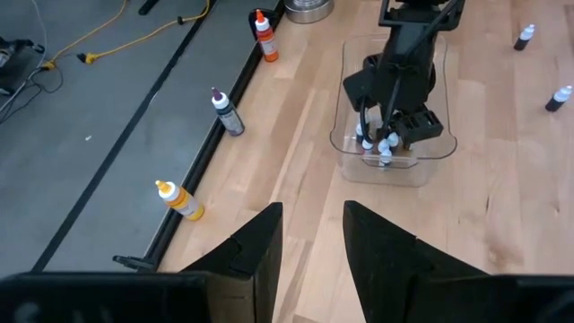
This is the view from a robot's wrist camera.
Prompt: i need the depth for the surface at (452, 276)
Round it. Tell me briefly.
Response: The range from the camera to the surface at (452, 276) is 6 centimeters.

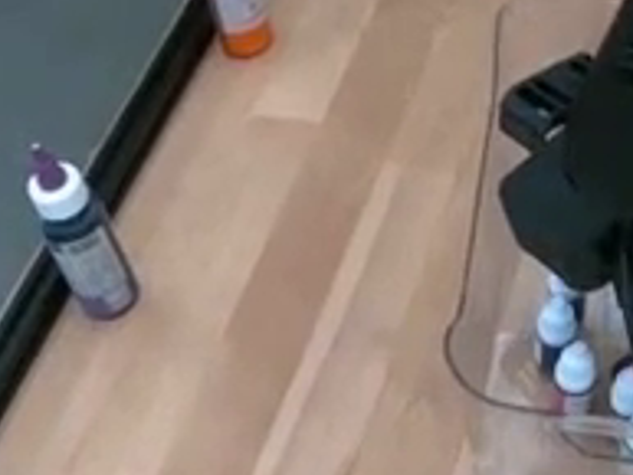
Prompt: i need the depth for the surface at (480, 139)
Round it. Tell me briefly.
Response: The range from the camera to the surface at (480, 139) is 64 centimeters.

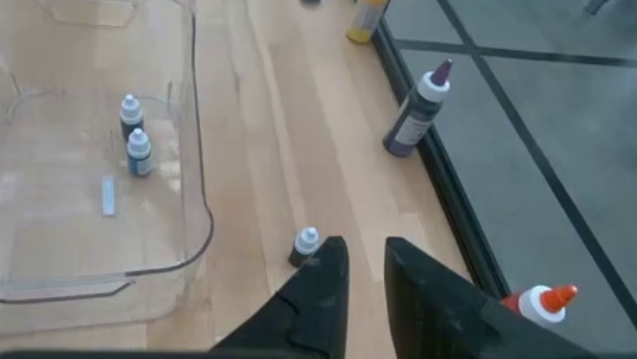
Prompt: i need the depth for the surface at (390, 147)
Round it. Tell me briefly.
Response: The range from the camera to the surface at (390, 147) is 49 centimeters.

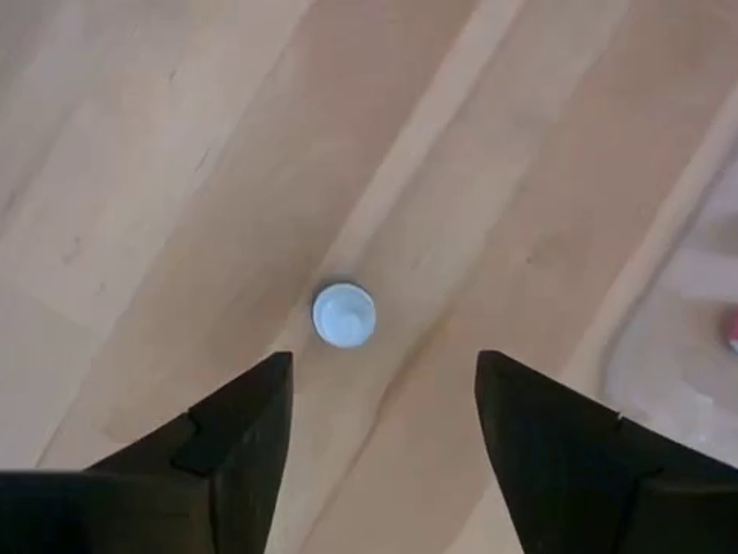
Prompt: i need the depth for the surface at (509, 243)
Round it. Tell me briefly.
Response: The range from the camera to the surface at (509, 243) is 18 centimeters.

